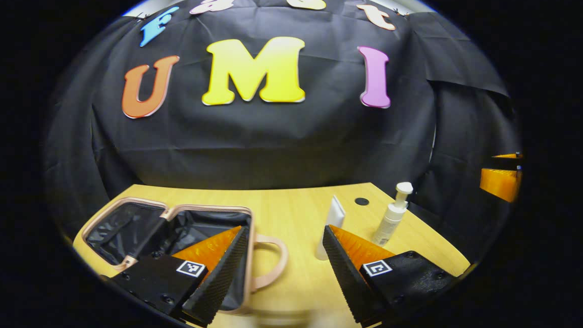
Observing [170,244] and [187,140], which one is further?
[187,140]

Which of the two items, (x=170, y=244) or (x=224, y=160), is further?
(x=224, y=160)

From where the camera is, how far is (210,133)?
1.545ft

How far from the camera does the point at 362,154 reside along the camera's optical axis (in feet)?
1.945

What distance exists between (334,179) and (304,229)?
0.295 m

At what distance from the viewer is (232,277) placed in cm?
8.1

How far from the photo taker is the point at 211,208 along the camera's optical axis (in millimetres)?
335

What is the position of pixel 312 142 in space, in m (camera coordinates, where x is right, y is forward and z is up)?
(0.071, 0.539, 0.082)

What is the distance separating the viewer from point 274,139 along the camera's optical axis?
512mm

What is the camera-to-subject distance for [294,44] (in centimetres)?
41.2

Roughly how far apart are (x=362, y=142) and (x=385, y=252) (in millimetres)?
562

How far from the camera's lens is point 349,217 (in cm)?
42.2

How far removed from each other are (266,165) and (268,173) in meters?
0.038

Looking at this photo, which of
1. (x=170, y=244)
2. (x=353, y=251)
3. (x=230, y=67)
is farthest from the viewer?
(x=230, y=67)

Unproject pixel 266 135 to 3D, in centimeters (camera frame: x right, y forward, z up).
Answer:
(-8.1, 50.4, 10.4)

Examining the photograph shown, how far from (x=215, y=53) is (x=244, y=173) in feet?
1.650

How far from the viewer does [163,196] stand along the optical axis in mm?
438

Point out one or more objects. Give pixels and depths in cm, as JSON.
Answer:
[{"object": "small pink-rimmed suitcase", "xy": [203, 209], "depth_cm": 33.1}, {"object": "white tube", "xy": [333, 215], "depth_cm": 24.3}, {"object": "white pump bottle", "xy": [393, 216], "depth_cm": 25.5}]
